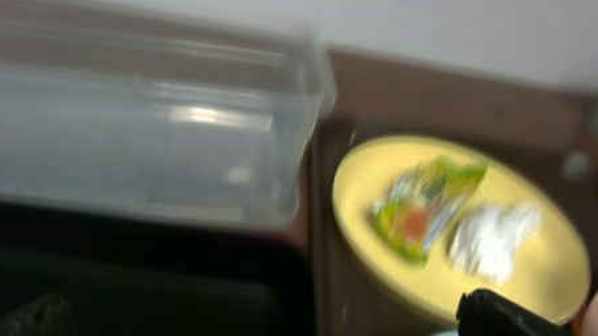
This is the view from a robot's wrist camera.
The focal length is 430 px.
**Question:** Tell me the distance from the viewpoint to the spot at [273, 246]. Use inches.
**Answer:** About 10.0 inches.

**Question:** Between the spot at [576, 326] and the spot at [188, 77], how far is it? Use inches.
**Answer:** About 13.6 inches.

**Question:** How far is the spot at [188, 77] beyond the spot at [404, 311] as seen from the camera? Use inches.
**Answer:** About 4.3 inches.

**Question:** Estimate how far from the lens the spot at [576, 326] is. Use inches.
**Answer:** About 11.1 inches.

